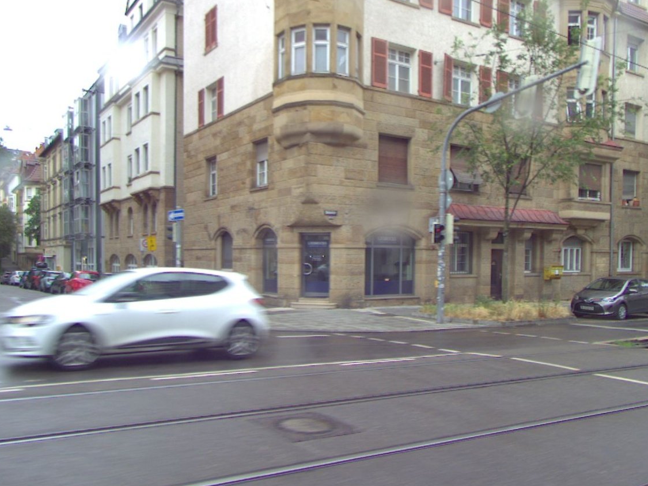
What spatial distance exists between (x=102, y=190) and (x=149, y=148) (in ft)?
34.4

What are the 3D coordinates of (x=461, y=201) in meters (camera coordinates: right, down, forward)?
(5.33, -1.52, 22.75)

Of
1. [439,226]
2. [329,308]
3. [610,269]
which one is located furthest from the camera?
[610,269]

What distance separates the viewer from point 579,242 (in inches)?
1119

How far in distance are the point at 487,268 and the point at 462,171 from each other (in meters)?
4.09

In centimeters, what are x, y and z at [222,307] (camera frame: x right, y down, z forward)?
(-163, 100, 893)

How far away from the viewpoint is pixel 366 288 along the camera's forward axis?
21083 millimetres

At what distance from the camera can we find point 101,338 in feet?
25.9

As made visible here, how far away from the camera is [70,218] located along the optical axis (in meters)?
51.6

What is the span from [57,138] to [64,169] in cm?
1016

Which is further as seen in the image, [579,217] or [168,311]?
[579,217]

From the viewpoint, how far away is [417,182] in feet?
71.7

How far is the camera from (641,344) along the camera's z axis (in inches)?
463

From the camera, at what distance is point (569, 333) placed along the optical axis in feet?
45.1

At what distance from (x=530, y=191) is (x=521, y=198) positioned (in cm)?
65

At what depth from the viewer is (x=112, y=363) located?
7.88 metres

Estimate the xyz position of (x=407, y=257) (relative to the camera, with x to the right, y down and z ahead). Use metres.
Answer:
(3.21, 0.54, 22.46)

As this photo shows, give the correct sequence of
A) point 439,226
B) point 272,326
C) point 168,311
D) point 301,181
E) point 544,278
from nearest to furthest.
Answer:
point 168,311, point 272,326, point 439,226, point 301,181, point 544,278

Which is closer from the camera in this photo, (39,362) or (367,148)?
(39,362)

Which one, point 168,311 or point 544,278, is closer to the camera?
point 168,311

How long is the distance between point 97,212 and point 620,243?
3654cm

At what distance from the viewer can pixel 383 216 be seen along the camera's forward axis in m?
20.9

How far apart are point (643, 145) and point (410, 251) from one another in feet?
54.6
